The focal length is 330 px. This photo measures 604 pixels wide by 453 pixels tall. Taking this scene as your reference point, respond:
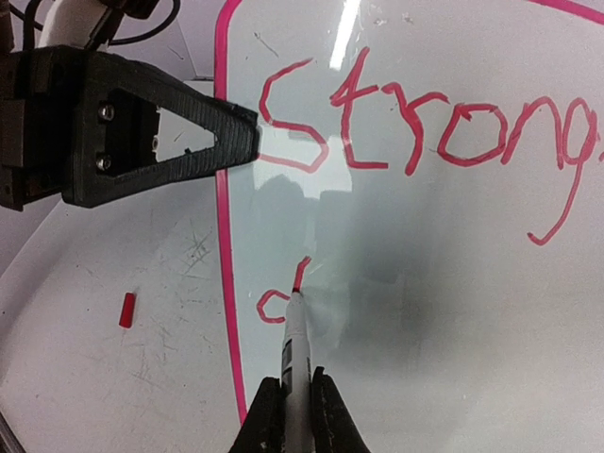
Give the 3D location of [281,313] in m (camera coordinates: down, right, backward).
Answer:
(0.042, -0.007, -0.154)

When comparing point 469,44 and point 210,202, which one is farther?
point 210,202

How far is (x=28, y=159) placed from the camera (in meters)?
0.096

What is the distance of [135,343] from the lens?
30.7cm

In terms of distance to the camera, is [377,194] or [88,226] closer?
[377,194]

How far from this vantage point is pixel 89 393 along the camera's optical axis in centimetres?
27.4

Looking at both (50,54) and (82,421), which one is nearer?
(50,54)

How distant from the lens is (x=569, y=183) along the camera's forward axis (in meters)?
0.104

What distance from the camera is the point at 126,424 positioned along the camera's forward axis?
0.830ft

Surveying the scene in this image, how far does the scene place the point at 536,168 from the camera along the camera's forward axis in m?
0.107

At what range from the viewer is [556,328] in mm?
122

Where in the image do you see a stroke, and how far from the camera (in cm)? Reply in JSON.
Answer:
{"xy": [275, 292], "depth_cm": 15.1}

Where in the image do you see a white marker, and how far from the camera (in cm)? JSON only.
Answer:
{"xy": [294, 354], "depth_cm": 10.2}

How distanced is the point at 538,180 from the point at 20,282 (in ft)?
2.022

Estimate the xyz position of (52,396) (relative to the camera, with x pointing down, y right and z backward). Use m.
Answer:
(0.199, -0.285, -0.271)

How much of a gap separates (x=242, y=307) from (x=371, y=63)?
126 millimetres

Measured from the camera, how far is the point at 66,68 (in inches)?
3.72

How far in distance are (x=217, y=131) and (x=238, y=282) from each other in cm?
7.2

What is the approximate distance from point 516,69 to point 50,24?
0.662ft
